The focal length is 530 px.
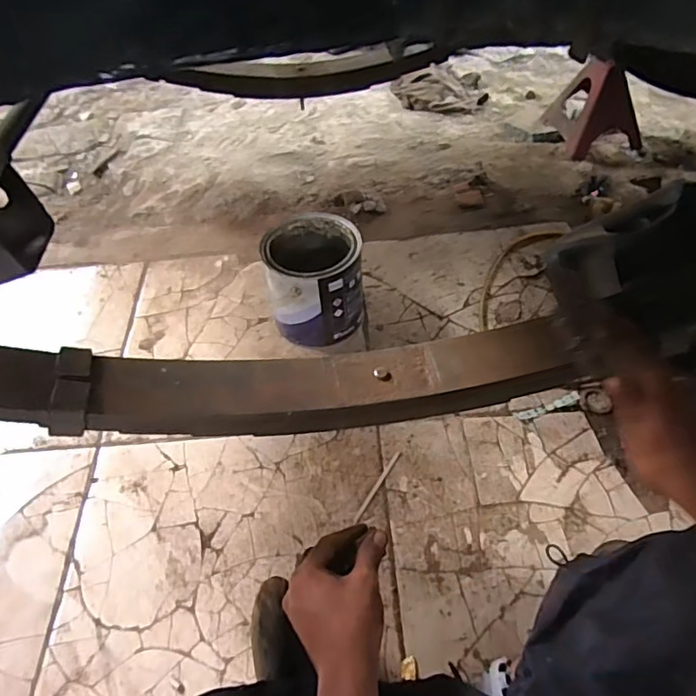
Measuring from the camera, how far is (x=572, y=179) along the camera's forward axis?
101.4 cm

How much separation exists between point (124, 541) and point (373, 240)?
2.067 ft

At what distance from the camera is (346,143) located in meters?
1.157

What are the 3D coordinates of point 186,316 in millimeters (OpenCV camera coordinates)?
(-267, -52, 873)

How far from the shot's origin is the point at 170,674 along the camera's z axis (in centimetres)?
55.6

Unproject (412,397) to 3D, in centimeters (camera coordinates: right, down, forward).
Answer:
(5.9, 4.6, 48.7)

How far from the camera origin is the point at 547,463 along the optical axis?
2.272 feet

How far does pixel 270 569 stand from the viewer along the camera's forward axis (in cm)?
62.4

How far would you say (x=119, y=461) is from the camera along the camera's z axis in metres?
0.714

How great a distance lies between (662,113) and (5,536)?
146.7 cm

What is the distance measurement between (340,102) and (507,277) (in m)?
0.714

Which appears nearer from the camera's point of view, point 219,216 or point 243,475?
point 243,475

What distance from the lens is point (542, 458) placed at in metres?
0.698

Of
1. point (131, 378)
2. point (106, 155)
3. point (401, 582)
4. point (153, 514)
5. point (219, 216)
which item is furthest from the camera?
point (106, 155)

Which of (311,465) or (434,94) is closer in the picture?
(311,465)

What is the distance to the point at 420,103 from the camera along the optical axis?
49.48 inches

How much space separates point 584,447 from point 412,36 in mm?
602

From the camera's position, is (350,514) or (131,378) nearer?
(131,378)

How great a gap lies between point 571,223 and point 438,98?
0.520 meters

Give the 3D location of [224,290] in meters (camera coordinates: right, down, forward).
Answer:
(-0.213, -0.099, 0.908)

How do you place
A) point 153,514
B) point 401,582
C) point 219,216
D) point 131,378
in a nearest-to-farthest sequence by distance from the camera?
point 131,378 → point 401,582 → point 153,514 → point 219,216

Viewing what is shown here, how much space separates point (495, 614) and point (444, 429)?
23.7 cm

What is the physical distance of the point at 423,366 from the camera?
0.501m
